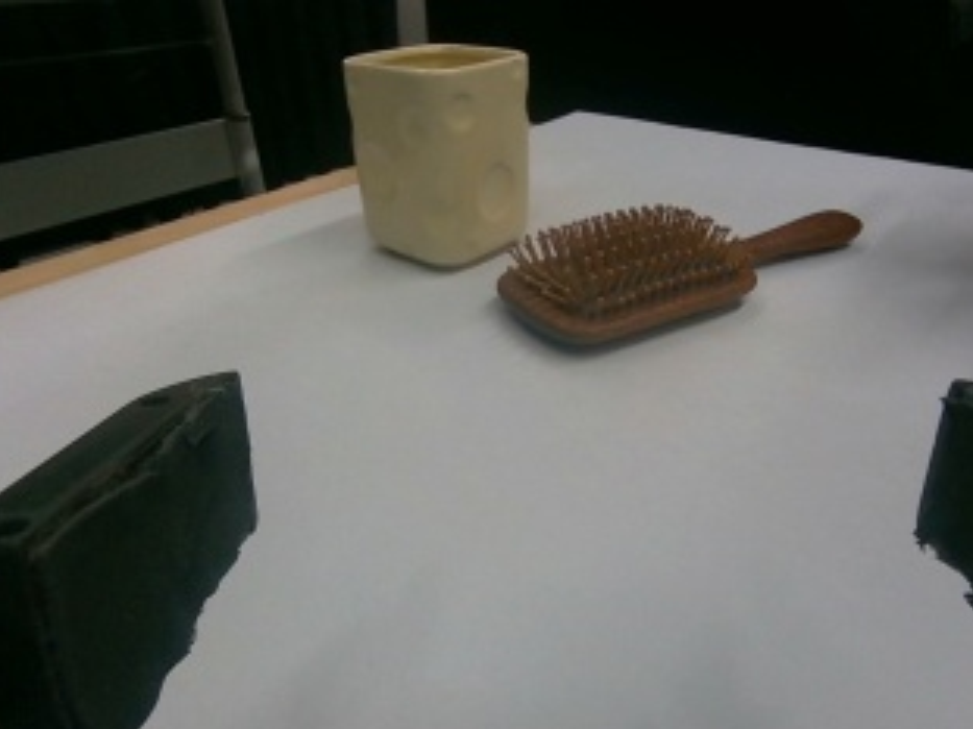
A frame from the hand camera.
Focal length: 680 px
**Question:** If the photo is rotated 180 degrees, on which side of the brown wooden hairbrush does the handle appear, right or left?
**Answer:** left

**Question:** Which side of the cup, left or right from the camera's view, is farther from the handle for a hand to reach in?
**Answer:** left

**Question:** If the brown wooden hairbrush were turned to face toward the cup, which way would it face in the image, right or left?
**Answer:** left

